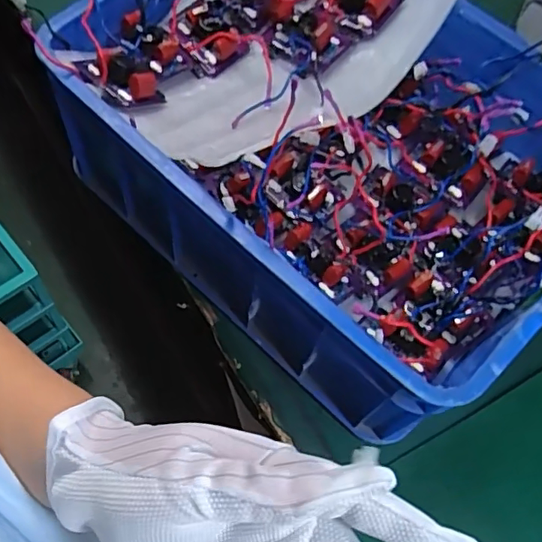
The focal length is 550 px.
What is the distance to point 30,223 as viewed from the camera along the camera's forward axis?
155.9cm

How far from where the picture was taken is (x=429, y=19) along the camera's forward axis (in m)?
0.745

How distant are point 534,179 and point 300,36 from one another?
0.326 metres

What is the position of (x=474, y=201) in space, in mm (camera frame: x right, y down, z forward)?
(238, -71, 727)

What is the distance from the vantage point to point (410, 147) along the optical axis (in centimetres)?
73.4

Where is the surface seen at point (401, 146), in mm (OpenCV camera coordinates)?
(150, -137, 730)

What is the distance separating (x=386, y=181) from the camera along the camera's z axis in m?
0.695

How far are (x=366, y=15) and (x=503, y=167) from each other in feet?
0.824

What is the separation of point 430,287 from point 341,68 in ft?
0.943

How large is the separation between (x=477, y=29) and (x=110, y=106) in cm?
43.8

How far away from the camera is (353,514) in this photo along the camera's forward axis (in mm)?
204

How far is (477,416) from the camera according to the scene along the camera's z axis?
705 mm

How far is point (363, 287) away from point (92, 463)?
1.586ft

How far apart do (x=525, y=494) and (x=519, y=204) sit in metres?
0.341

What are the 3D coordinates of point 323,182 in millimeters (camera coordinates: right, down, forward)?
(55, -92, 685)

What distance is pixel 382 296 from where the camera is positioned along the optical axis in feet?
2.161

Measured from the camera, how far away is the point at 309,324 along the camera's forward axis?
592 millimetres

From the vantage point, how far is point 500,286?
0.668 m
